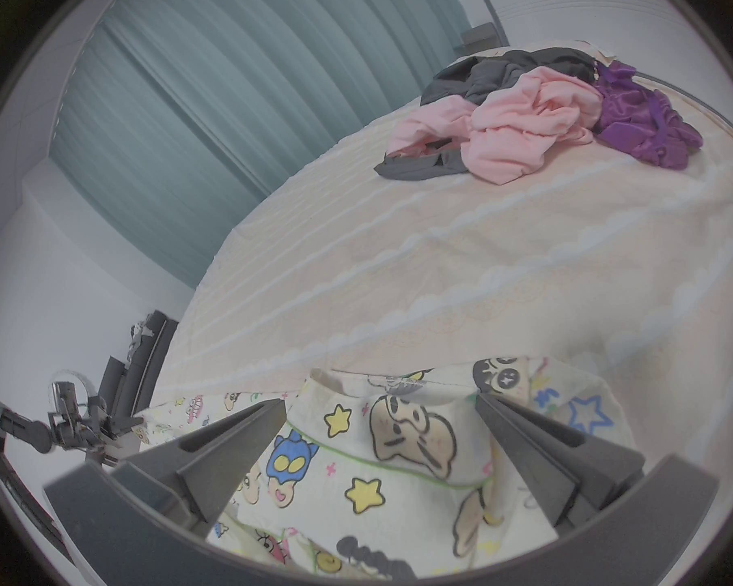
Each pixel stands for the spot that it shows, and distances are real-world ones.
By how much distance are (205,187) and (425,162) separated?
1756 millimetres

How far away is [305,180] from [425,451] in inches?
33.56

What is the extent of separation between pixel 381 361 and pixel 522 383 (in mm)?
95

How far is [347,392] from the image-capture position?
0.14 m

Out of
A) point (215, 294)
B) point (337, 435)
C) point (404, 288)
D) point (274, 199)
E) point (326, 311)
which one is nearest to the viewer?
point (337, 435)

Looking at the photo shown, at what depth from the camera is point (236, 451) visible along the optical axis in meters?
0.05

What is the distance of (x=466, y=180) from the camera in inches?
8.42

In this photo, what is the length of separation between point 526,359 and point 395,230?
0.595ft

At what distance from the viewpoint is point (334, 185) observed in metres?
0.47

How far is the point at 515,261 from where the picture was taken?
132mm

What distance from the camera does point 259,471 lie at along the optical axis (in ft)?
0.39

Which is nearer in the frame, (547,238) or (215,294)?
(547,238)

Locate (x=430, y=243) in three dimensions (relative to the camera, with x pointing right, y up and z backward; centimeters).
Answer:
(6.0, 4.7, -18.9)

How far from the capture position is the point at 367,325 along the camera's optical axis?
0.580ft

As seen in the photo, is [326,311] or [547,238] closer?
[547,238]

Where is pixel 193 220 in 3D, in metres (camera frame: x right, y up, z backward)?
(-1.479, 0.618, -1.446)

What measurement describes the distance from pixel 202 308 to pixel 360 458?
0.74 metres

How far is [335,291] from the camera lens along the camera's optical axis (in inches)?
8.94

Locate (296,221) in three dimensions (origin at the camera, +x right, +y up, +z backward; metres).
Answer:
(-0.166, 0.169, -0.472)

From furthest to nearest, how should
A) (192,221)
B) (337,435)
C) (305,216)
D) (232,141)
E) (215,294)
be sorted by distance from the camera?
(192,221) > (232,141) > (215,294) > (305,216) > (337,435)

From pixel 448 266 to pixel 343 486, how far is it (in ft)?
0.54

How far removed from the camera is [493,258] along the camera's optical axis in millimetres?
144

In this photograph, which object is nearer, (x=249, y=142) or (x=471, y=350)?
(x=471, y=350)
